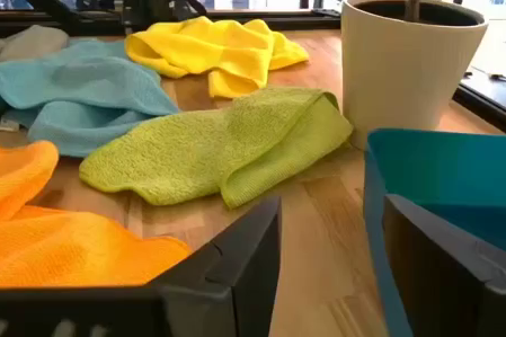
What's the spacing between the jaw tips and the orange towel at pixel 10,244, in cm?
24.0

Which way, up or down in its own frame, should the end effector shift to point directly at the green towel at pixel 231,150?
down

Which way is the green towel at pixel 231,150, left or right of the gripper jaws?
left

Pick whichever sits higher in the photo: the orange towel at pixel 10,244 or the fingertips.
The fingertips.

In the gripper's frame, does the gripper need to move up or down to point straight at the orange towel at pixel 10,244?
down

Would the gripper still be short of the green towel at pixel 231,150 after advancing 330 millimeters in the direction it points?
No.

